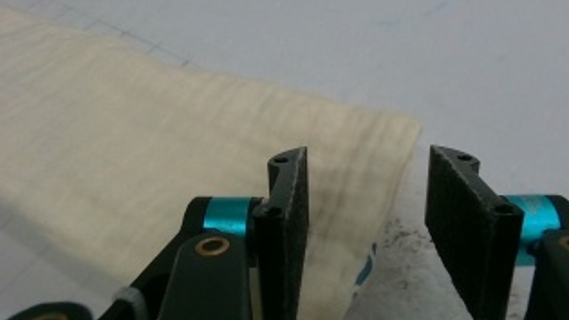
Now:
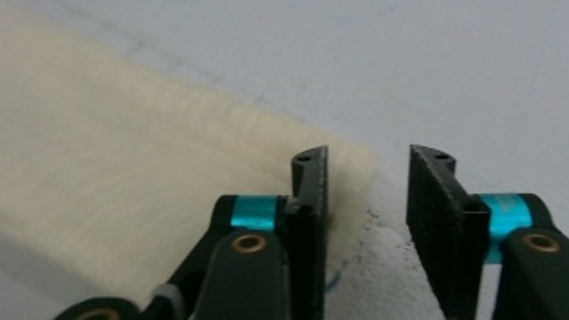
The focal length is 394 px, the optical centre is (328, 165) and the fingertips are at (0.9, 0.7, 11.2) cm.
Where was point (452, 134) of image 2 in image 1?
[507, 140]
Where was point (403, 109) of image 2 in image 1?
[452, 114]
